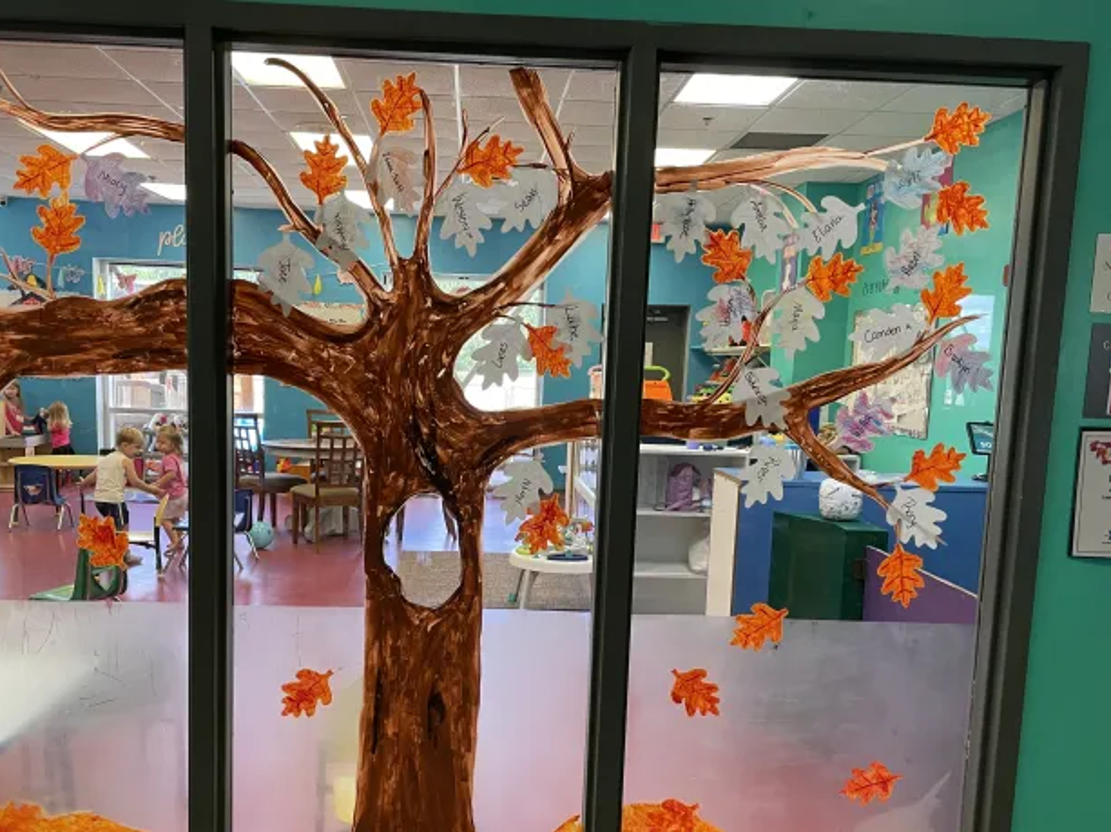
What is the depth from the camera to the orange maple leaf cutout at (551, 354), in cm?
151.9
